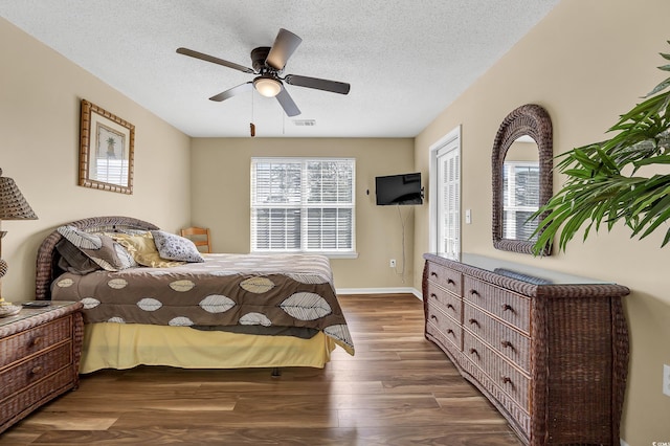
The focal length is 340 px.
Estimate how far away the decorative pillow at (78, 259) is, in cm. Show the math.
Opposite edges: (61, 238), (101, 269)
Actual span ≈ 38.2 cm
Apparent span = √((101 − 61)² + (269 − 238)²) = 51 px
Distance = focal length × actual span / apparent span = 340 × 38.2 / 51 = 254.7 cm
